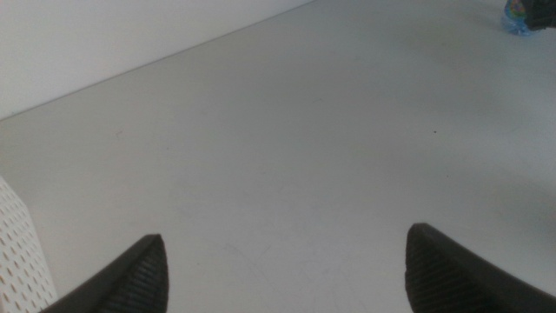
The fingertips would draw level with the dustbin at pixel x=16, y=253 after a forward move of 21 centimetres.
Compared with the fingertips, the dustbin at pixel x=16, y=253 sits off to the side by 25 centimetres to the left.
